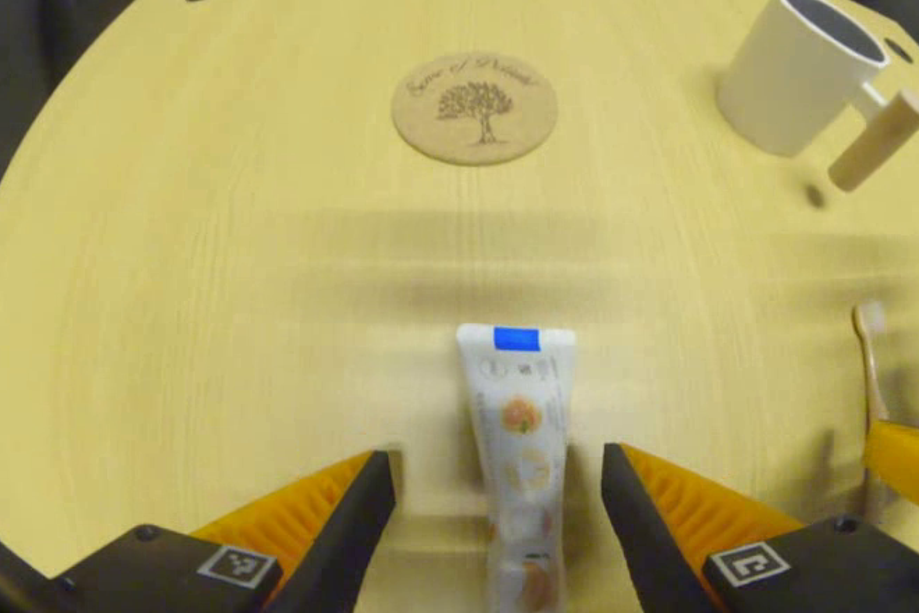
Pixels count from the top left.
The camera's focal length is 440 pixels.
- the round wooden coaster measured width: 101 millimetres
